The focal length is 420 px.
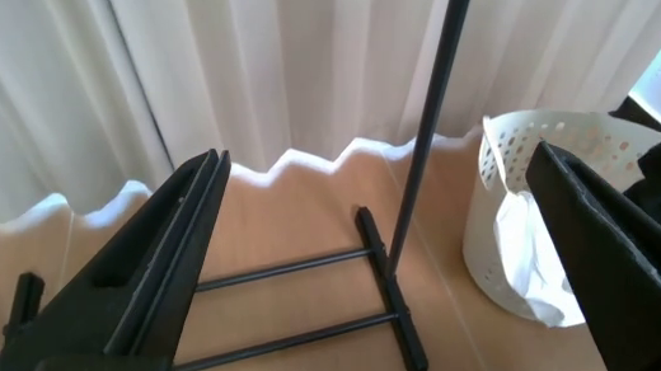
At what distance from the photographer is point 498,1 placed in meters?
0.931

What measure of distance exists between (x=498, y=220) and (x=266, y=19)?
0.594 meters

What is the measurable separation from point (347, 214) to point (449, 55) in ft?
2.114

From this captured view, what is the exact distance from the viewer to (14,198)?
100.9cm

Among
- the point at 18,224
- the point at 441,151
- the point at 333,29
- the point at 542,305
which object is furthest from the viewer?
the point at 441,151

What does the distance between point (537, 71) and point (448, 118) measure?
0.273 m

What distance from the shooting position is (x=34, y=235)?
3.373ft

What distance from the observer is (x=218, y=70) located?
892 mm

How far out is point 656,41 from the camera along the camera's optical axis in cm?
114.3

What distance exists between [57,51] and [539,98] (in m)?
1.220

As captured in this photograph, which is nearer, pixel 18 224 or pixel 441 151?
pixel 18 224

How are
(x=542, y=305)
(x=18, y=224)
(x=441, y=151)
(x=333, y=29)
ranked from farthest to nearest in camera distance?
1. (x=441, y=151)
2. (x=18, y=224)
3. (x=333, y=29)
4. (x=542, y=305)

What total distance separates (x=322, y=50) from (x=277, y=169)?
37.6cm

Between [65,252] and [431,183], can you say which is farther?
[431,183]

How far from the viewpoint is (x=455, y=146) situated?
4.166 ft

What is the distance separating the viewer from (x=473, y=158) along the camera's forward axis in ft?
4.062

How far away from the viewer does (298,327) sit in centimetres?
89.0

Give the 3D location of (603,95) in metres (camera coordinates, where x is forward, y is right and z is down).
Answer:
(1.280, 0.861, -0.284)

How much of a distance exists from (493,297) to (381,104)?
55.2 cm

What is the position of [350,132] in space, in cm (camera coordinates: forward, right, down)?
(116.3, 5.6, -14.9)

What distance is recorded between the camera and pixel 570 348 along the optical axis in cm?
86.8

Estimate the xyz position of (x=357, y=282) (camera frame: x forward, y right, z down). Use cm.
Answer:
(96.1, 6.3, 21.9)

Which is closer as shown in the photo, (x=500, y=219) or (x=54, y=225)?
(x=500, y=219)
